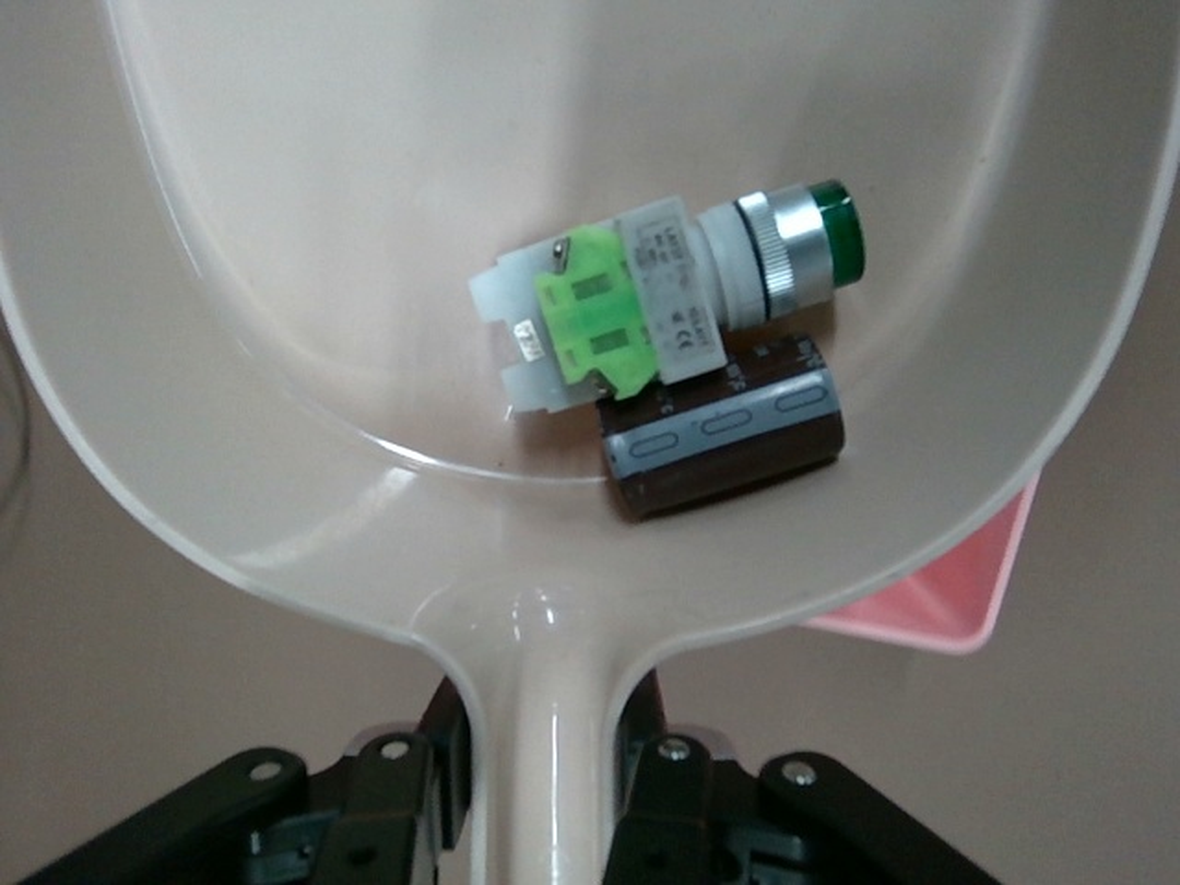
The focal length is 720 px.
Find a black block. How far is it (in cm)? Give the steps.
Pixel: (723, 443)
Opposite edges: (605, 461), (833, 388)
Span in the image = sqrt((833 - 605)**2 + (461 - 388)**2) = 239 px
Real span ~ 5.8 cm
Distance from the camera = focal length * real span / span in the image = 720 * 5.8 / 239 = 17.5 cm
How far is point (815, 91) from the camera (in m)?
0.18
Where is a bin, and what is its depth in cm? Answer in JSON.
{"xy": [939, 592], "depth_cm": 33.9}
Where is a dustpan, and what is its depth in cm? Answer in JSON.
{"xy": [332, 279], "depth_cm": 18.7}
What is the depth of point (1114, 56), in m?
0.14
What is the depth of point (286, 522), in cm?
15.8
